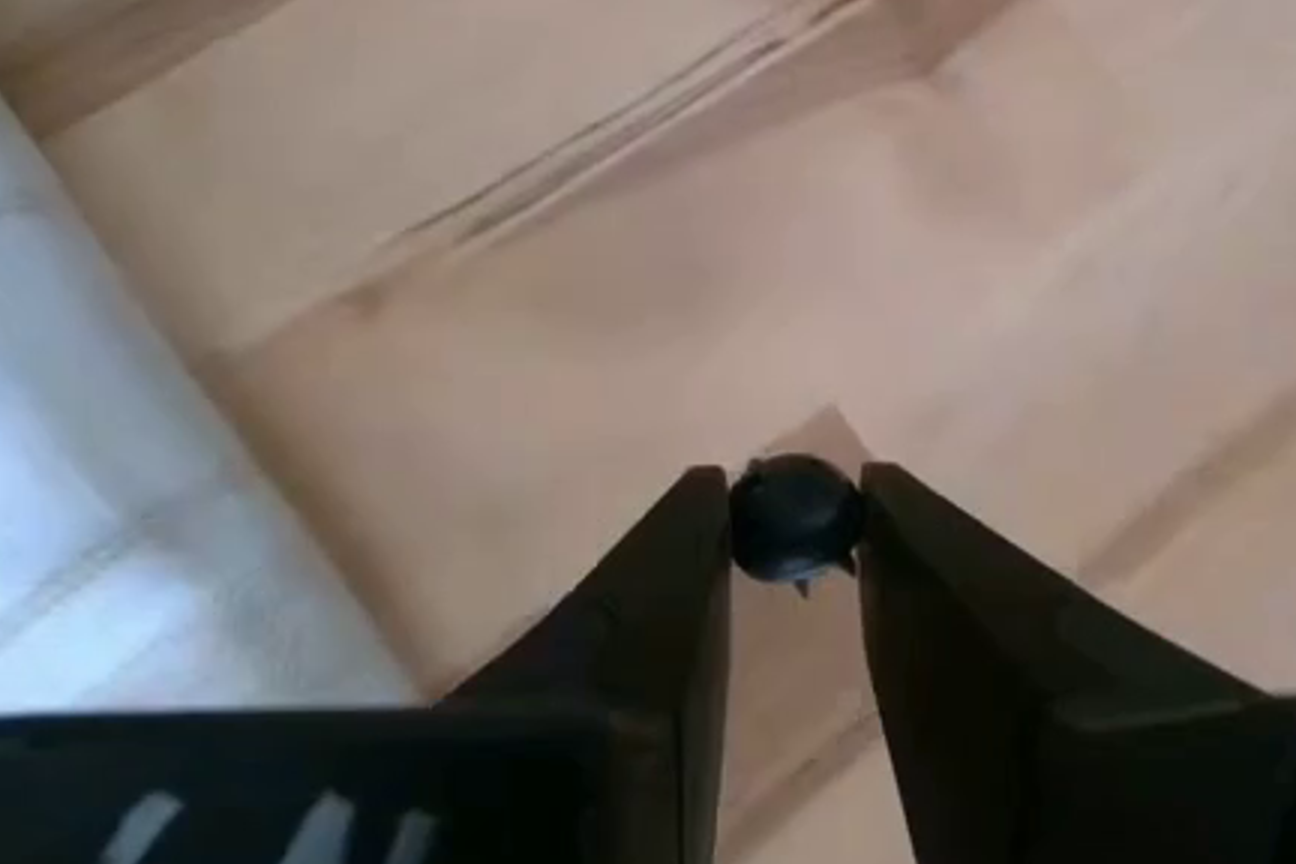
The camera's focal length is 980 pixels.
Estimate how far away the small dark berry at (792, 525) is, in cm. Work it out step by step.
Actual span ≈ 1.4 cm
Edges: (778, 583), (810, 458)
Span in the image = √((810 − 778)² + (583 − 458)²) = 129 px
Distance from the camera = focal length × actual span ÷ span in the image = 980 × 1.4 ÷ 129 = 10.6 cm
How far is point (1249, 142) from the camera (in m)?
0.145
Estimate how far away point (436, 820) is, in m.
0.036
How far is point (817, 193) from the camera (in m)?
0.137
